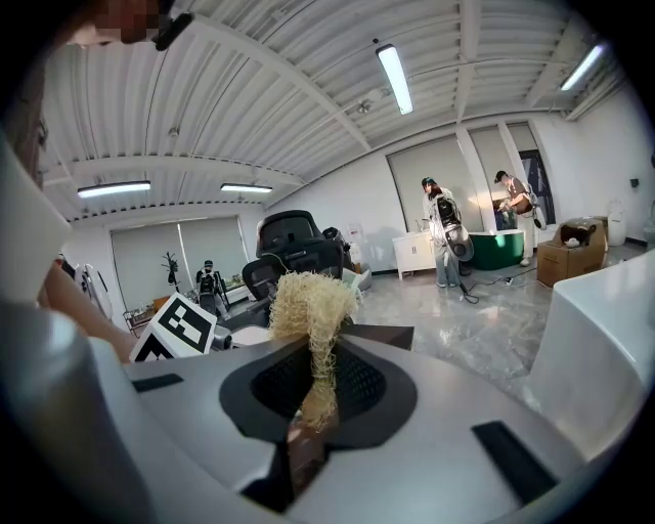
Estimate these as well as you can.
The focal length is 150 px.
which of point column 368, row 211 and the scrubber at column 312, row 302 does the camera see from farther away
Answer in JSON.
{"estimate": "point column 368, row 211"}
I need to know: is point column 402, row 332 nearer the camera than point column 443, row 277 is? Answer in JSON.
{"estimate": true}
Can you measure the scrubber at column 312, row 302 to point column 381, row 119, in meters? Round it. Answer in JSON.
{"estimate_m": 3.2}
Point column 205, row 139 further away than point column 381, row 119? Answer in JSON.
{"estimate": false}
What is the depth separation between point column 307, row 140 and point column 225, row 207, the farther of the two, in meters? Round it. Answer in JSON.
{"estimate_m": 1.4}
Any idea how far point column 307, row 140 is from point column 402, row 332, in meters? Round it. Answer in JSON.
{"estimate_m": 3.1}
